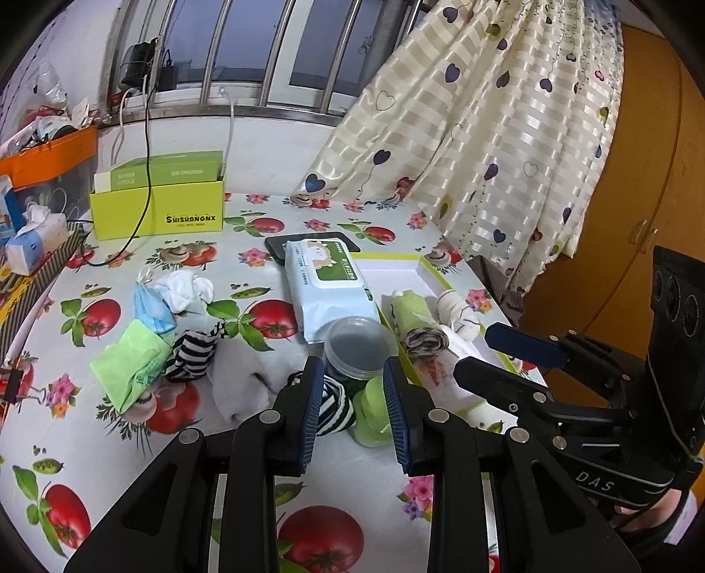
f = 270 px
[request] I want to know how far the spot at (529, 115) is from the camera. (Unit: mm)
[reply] About 534 millimeters
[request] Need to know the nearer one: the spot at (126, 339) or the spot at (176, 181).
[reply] The spot at (126, 339)
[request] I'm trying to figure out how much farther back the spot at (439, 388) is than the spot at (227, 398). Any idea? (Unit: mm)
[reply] About 83 millimeters
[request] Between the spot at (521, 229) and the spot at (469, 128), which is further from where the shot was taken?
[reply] The spot at (521, 229)
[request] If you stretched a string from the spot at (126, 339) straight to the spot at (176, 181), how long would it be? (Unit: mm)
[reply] About 273 millimeters
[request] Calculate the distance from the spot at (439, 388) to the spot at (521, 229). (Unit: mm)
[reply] About 756 millimeters
